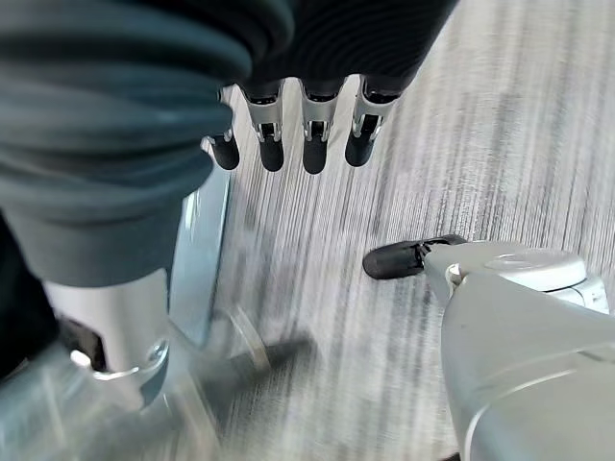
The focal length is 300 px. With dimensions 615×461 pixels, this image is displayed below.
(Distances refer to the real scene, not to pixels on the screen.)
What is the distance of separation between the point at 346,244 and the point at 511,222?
0.918 feet

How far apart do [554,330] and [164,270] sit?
0.163 meters

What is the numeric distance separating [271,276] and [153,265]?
0.562 metres

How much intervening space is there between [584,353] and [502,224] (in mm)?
480

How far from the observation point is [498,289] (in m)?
0.195

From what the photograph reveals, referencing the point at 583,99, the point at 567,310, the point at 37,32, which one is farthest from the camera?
the point at 583,99

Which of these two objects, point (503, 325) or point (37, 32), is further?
point (503, 325)

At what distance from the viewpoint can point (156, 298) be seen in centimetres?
7.7

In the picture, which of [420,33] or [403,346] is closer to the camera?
[420,33]

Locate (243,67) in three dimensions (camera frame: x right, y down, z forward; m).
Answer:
(-0.010, -0.037, 0.064)

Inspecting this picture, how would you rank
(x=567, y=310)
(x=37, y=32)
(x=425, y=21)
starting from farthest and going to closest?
(x=567, y=310), (x=425, y=21), (x=37, y=32)

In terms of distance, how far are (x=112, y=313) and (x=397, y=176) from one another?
0.571m

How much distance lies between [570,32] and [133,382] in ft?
2.536

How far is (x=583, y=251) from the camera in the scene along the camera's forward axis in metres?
0.482

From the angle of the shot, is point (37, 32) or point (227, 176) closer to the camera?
point (37, 32)

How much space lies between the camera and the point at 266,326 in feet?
2.067

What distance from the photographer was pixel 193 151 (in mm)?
67

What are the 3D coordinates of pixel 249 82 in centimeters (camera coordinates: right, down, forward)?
(-1.2, -4.4, 8.1)

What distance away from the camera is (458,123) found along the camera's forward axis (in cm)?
54.4

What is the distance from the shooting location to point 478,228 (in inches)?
20.81

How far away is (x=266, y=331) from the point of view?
2.065 feet

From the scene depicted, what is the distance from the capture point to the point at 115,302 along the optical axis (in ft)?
0.233

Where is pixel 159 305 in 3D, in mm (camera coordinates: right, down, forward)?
(-35, 16, 80)
